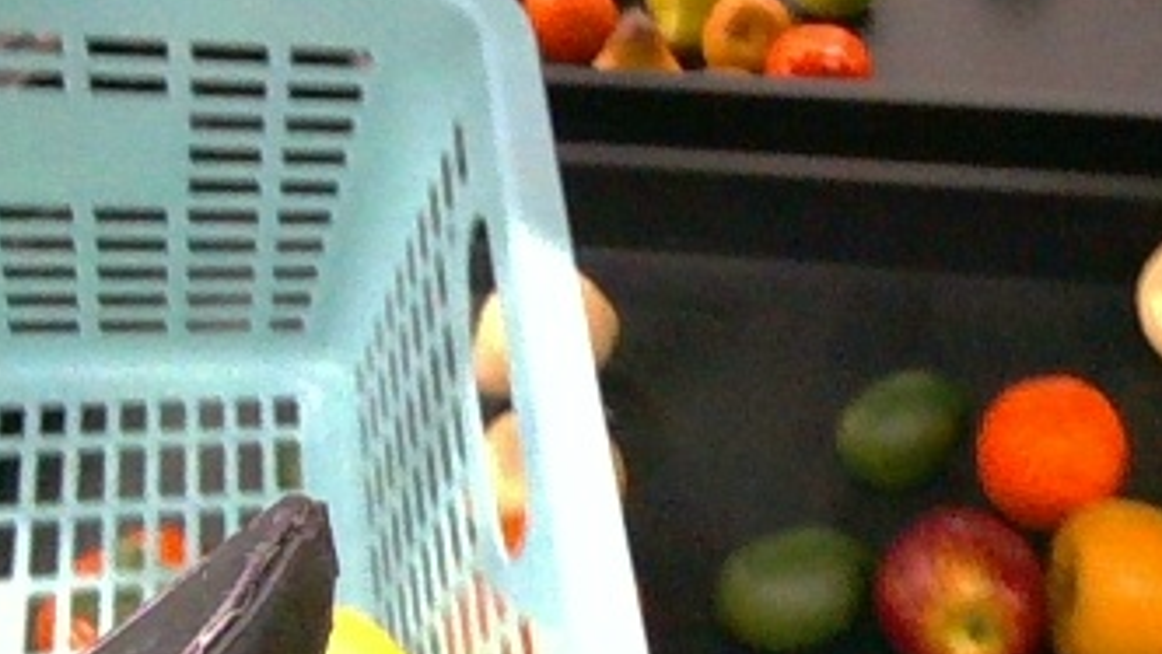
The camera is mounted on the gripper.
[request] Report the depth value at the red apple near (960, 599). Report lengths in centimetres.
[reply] 65.3
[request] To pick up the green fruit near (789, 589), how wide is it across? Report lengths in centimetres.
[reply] 8.1
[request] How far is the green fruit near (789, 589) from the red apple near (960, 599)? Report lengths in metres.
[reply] 0.085
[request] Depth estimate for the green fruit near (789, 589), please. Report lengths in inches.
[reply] 26.8
